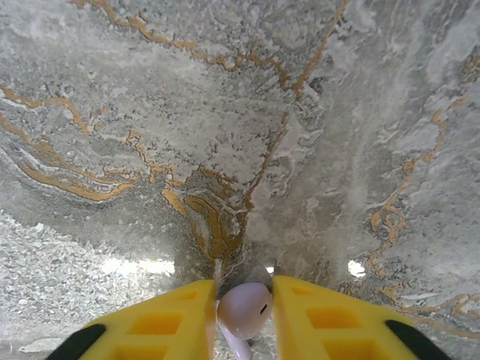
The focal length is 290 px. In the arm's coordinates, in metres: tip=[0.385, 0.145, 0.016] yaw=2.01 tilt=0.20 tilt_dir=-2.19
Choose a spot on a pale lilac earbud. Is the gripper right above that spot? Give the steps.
Pale lilac earbud: pixel (241, 311)
Going straight down, the gripper lands at: (244, 291)
Error right in the picture ≈ 0.000 m
Error up in the picture ≈ -0.003 m
Picture right, in the arm's axes = (cos(yaw), sin(yaw)) = (cos(2.01), sin(2.01)) = (-0.425, 0.905)
Picture up, in the arm's axes = (-sin(yaw), cos(yaw)) = (-0.905, -0.425)
Move = error right · picture right + error up · picture up = 0.000 · (-0.425, 0.905) + (-0.003) · (-0.905, -0.425) = (0.003, 0.001) m
Goal = tip + move = (0.385, 0.145) + (0.003, 0.001) = (0.388, 0.146) m
Length of the move = √(0.003² + 0.001²) = 0.003 m
Lined up (within 0.02 m)? 0.003 < 0.02, so yes
